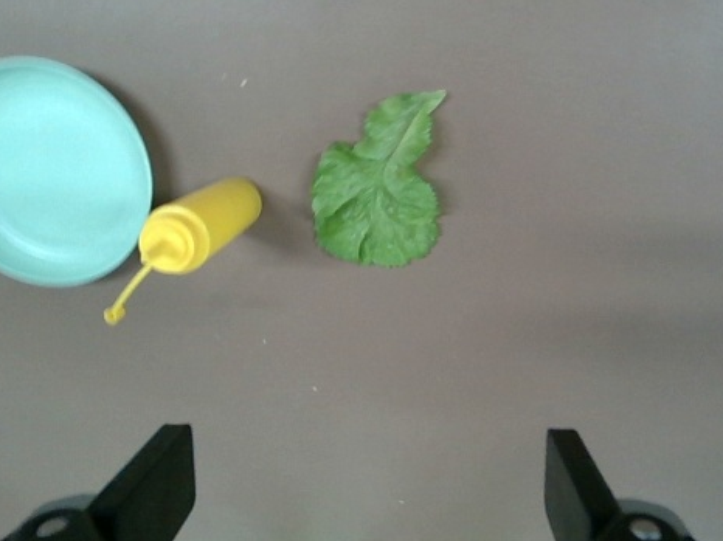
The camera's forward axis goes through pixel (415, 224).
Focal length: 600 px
Q: What is the position of the green lettuce leaf relative to the gripper's fingertip point, as x, y, z in inches with camera axes x right, y down, z forward?
A: (-1.0, -2.9, 14.3)
Q: Provide the 3D position vector of the yellow squeeze bottle in the camera's frame, axes x right, y down, z forward, in inches.
A: (-5.8, 0.0, 16.0)
